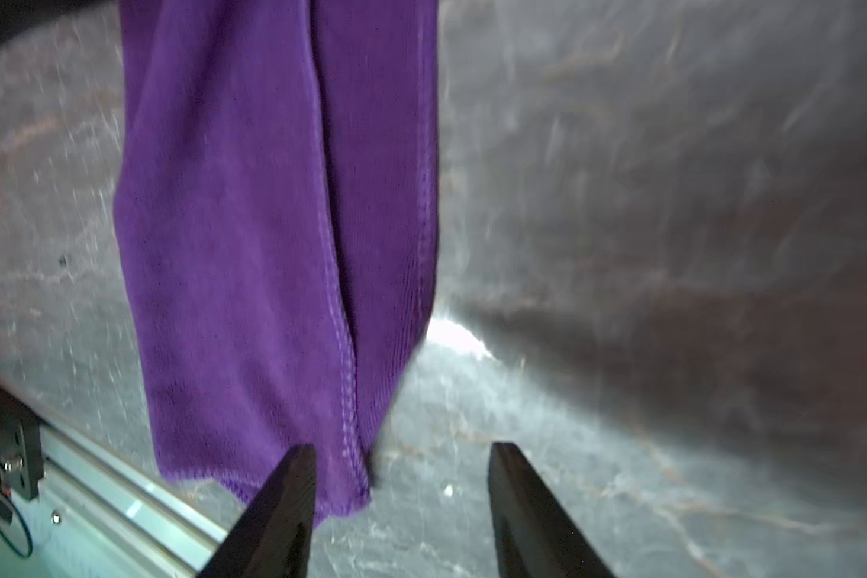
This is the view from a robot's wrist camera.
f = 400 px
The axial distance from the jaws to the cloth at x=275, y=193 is 8.8 centimeters.
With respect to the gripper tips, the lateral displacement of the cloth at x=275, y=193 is 5.0 centimeters left.
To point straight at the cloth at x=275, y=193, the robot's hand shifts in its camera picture up.
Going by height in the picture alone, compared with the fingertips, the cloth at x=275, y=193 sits higher.
